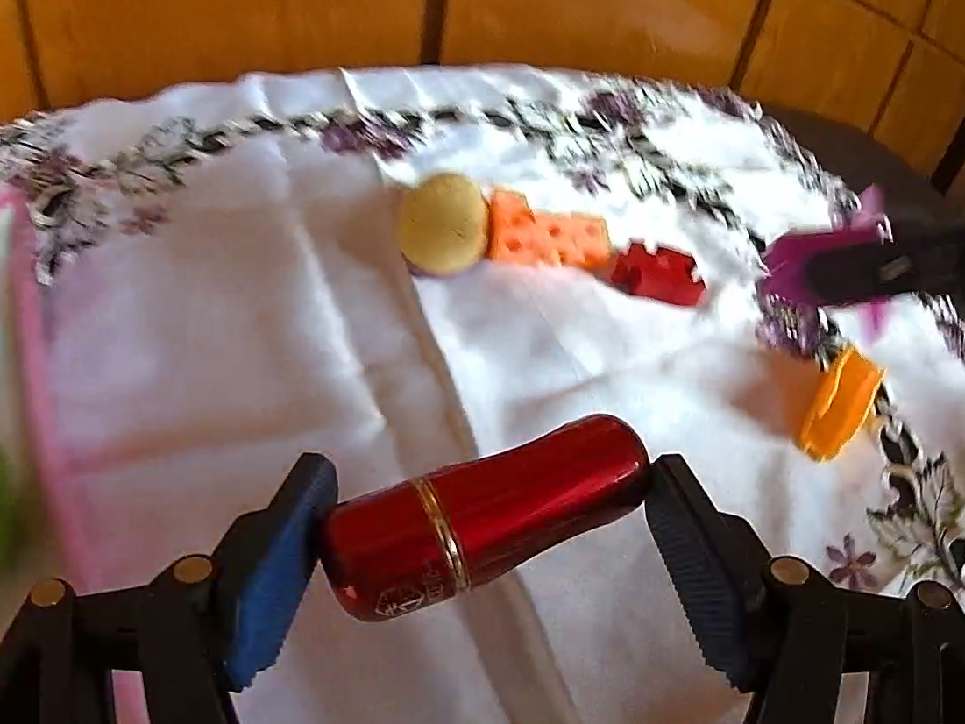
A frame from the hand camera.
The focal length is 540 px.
(1) I'm about to grab the yellow disc at (442, 224). How wide is it, in centimeters? A rough figure will do. Digits only.
Solution: 4
(2) Distance from the yellow disc at (442, 224) to the red cylinder at (422, 541), in centimeters? A rough figure will do. Digits only.
Solution: 17
